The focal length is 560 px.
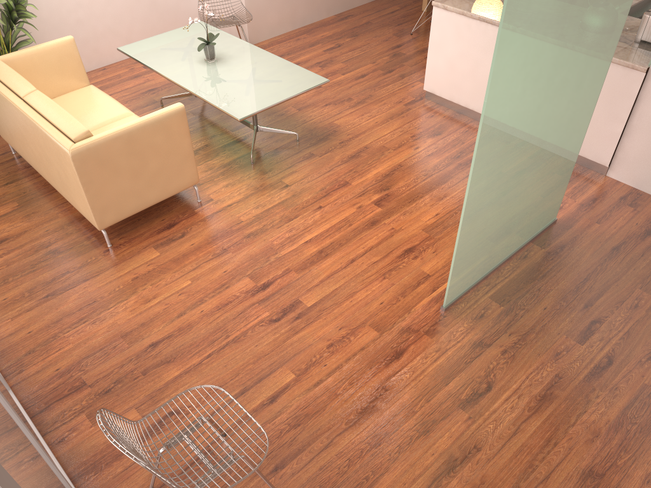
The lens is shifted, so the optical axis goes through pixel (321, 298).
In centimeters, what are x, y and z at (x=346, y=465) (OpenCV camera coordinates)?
(13, 85, 285)

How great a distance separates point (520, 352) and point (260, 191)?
2.37 metres

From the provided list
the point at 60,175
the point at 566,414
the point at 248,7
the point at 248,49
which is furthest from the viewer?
the point at 248,7

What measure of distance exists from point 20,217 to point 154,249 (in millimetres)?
1195

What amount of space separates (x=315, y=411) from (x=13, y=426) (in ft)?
5.83

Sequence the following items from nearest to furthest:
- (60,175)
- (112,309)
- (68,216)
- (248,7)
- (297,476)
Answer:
(297,476) < (112,309) < (60,175) < (68,216) < (248,7)

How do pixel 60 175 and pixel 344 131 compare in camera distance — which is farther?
pixel 344 131

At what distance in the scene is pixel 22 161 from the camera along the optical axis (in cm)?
489

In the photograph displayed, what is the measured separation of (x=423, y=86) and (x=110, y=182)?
3.44 m

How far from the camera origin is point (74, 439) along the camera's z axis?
298cm

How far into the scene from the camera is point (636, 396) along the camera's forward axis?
310cm

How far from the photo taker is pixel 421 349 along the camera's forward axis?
3.36m

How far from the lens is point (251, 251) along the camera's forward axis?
4.01 metres

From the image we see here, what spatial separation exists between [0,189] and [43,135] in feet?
3.90

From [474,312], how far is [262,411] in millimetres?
1480

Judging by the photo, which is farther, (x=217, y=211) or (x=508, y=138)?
(x=217, y=211)

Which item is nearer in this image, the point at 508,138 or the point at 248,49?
the point at 508,138

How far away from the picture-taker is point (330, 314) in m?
3.57

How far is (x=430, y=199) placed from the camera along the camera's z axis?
4.40 meters

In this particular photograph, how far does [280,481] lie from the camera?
279cm

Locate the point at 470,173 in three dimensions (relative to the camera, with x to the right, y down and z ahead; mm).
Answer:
(759, -634, 2851)

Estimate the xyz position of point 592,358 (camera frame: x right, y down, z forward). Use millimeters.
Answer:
(1588, 350, 3292)

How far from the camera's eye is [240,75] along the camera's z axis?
471 cm
